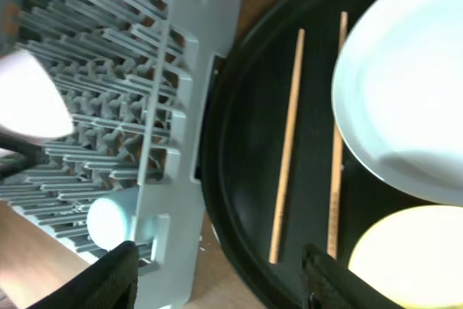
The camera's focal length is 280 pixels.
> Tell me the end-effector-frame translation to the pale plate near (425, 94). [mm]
169mm to the right, 22mm up and 154mm forward in the gripper frame.
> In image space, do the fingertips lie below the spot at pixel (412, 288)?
No.
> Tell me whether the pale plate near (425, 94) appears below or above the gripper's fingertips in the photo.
The pale plate near (425, 94) appears above the gripper's fingertips in the photo.
